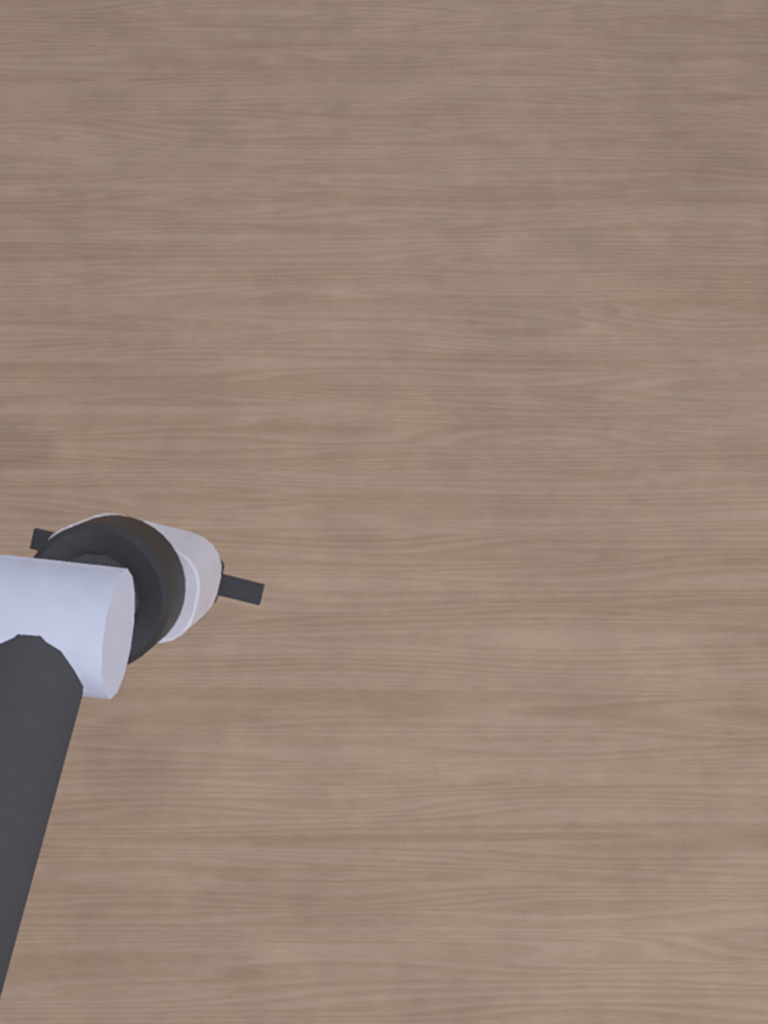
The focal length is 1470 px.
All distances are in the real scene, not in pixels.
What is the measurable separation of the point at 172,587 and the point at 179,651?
0.30m

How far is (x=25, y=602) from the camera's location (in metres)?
0.58

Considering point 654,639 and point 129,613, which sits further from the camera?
point 654,639

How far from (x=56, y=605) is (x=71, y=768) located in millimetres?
373

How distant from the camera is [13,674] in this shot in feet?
1.84

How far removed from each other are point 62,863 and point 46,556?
295 millimetres

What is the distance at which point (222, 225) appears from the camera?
1.16 meters

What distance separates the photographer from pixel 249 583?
0.77m

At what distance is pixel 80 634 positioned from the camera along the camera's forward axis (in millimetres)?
572

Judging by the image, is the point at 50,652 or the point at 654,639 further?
the point at 654,639

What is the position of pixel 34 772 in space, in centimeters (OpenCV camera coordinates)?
(-12.9, 9.6, 54.5)

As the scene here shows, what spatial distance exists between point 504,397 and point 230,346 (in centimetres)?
20.7

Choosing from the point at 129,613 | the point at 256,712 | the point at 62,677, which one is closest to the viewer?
the point at 62,677

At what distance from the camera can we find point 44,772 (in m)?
0.55

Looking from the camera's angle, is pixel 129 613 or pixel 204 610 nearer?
pixel 129 613

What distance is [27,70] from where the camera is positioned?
1250mm

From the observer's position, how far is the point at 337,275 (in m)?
1.14

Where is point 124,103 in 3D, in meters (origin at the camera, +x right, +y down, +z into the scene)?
(-0.217, -0.341, 1.231)

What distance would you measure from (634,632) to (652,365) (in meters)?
0.22

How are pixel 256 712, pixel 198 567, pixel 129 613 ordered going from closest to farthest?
pixel 129 613 < pixel 198 567 < pixel 256 712

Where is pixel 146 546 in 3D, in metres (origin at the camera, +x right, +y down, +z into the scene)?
(-0.107, 0.016, 0.667)

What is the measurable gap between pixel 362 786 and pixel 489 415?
0.977ft

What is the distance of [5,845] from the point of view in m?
0.53
